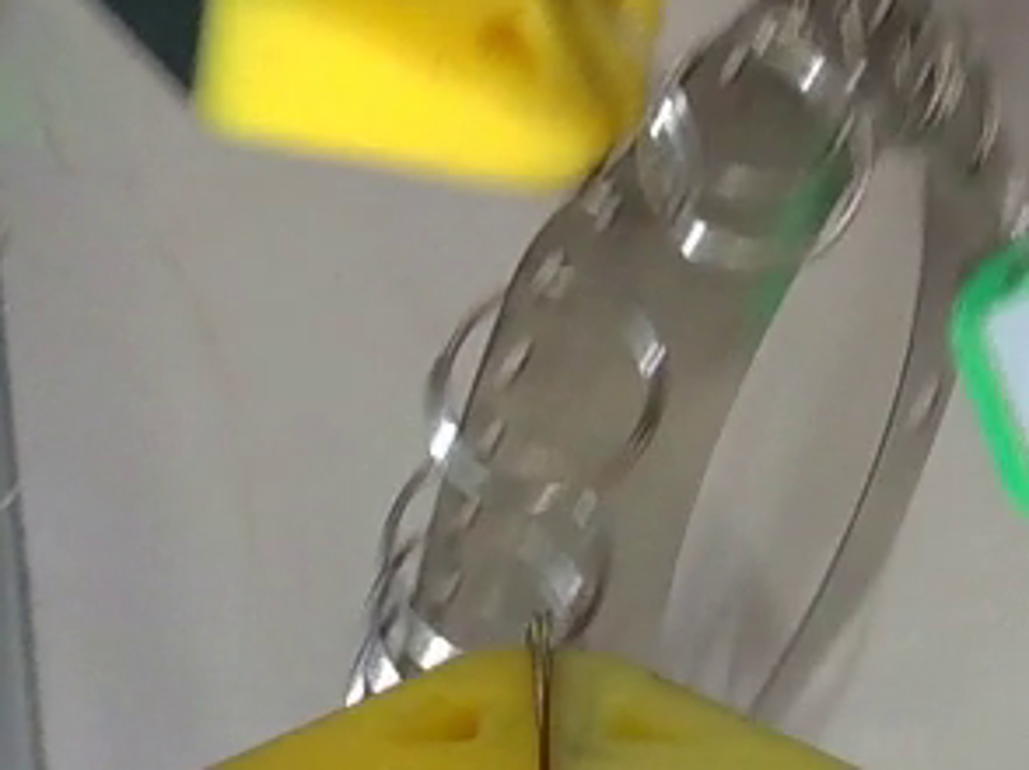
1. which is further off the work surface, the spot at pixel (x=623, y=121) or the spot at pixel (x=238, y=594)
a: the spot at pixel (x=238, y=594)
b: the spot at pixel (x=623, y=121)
b
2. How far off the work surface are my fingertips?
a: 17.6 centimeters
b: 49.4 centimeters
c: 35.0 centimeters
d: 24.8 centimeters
a
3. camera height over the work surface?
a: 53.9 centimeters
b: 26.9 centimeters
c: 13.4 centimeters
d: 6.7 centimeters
b
